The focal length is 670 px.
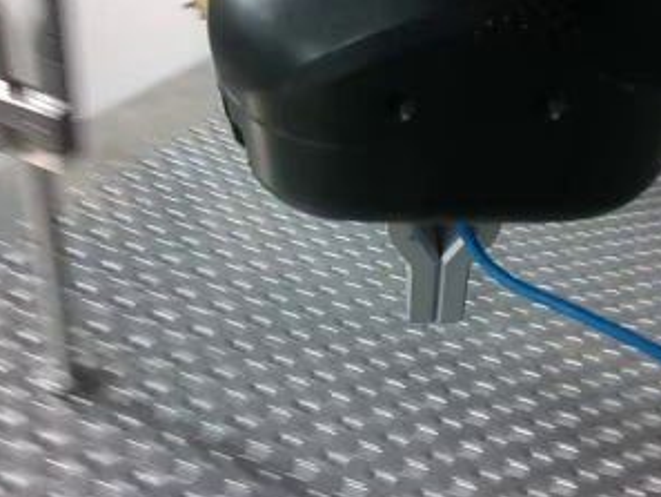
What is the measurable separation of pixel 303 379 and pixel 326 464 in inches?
1.82

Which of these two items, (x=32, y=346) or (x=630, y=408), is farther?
(x=630, y=408)

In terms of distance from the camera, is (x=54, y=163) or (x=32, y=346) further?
(x=32, y=346)

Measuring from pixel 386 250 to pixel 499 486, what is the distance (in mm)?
166

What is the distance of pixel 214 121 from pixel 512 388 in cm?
30.0

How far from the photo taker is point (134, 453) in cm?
26.3

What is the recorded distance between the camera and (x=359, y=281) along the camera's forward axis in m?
0.373

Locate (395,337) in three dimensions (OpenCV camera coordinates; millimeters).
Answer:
(33, 45, 339)

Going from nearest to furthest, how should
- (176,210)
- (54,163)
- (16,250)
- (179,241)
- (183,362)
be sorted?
(54,163)
(183,362)
(16,250)
(179,241)
(176,210)

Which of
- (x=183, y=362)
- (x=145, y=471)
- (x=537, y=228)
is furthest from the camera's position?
(x=537, y=228)

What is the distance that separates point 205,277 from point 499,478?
0.176 metres

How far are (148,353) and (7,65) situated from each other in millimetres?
139

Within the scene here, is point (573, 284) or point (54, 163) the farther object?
point (573, 284)

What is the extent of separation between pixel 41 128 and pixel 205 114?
30.5 cm

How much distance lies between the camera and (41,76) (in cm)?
20.9

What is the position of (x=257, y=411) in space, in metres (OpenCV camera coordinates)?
(-0.031, 0.069, 0.288)

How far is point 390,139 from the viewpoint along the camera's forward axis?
8.4cm

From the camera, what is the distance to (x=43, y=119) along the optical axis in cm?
21.2

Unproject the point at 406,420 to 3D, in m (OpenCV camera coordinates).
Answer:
(0.033, 0.075, 0.295)

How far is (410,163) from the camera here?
0.285 feet

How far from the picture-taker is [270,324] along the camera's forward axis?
33.4cm

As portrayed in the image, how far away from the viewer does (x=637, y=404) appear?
325mm

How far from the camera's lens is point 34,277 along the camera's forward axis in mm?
336
